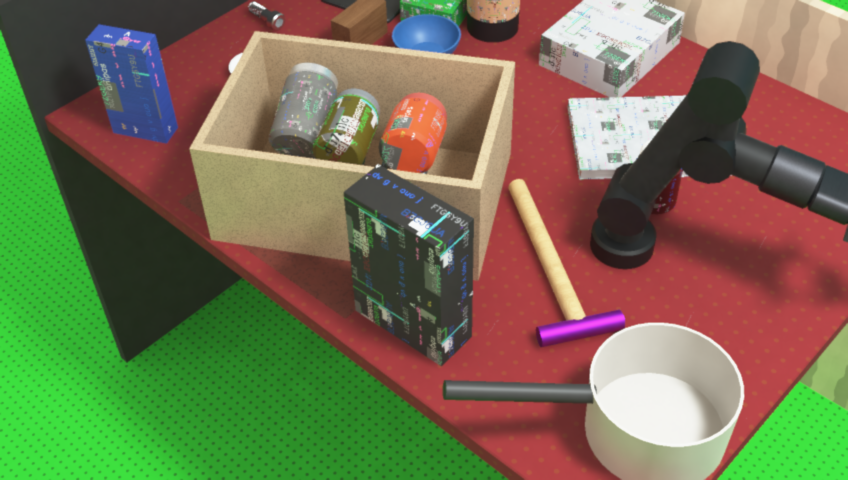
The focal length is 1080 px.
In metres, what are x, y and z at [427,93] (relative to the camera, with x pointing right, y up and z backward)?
(0.005, 0.211, -1.558)

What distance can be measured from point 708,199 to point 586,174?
0.580ft

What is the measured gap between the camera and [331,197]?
139.6 centimetres

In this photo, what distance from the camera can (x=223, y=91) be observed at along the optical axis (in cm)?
146.9

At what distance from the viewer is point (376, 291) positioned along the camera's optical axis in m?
1.348

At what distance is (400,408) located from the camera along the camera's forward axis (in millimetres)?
2067

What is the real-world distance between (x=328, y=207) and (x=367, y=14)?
0.488m

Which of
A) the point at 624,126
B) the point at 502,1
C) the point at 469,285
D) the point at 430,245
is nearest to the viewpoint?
the point at 430,245

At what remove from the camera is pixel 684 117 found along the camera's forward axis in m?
1.265

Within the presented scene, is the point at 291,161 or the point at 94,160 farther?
the point at 94,160

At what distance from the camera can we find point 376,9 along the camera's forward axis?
1.785 meters

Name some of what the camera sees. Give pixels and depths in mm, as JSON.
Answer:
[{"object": "jar", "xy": [302, 109], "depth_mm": 1463}]

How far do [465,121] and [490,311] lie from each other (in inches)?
12.46

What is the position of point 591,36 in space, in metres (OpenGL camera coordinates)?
(0.266, 0.324, -1.720)

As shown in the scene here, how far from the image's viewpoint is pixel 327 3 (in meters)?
1.900

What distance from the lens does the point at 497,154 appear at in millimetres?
1453

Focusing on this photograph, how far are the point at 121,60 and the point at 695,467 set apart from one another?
3.163 feet

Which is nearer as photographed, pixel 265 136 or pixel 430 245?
pixel 430 245
